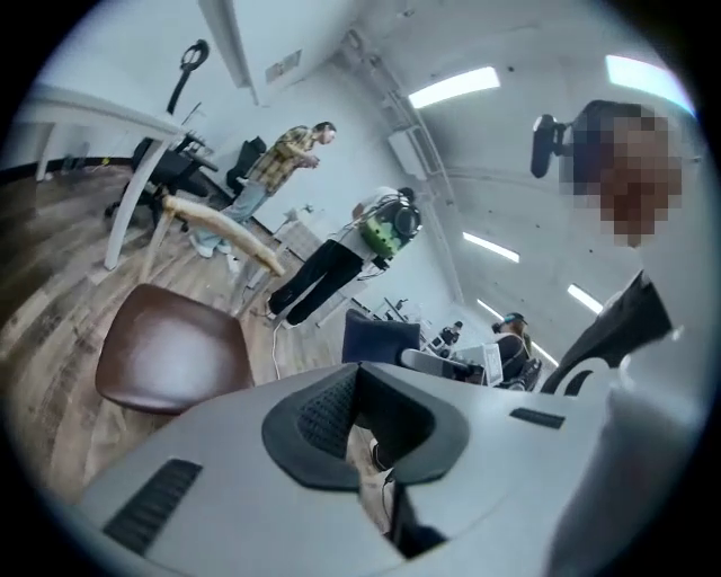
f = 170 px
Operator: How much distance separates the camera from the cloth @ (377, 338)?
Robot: 19.8 centimetres
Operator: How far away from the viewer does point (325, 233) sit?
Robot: 157.2 centimetres
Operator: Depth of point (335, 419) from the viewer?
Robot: 7.8 centimetres
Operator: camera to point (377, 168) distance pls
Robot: 286.1 centimetres
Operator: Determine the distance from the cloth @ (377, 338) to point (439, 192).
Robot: 392.7 centimetres
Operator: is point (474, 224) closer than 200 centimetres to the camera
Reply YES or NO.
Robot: NO
